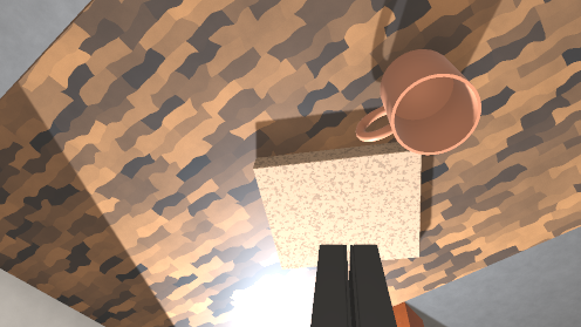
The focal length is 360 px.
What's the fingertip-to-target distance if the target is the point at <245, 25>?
0.313 meters
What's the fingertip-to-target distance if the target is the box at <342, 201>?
0.339 meters
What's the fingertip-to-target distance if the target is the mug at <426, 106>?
0.325 meters
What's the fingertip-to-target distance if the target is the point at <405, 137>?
0.271 meters
